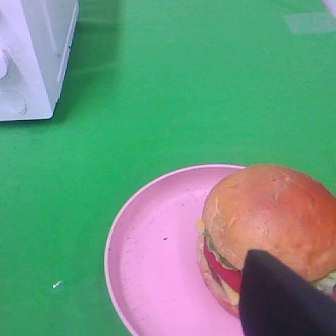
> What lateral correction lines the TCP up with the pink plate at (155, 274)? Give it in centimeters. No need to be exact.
Right 4 cm.
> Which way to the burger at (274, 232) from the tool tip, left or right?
Right.
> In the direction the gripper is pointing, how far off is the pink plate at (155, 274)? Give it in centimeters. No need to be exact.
22 cm.
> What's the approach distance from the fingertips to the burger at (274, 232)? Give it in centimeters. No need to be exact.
14 cm.
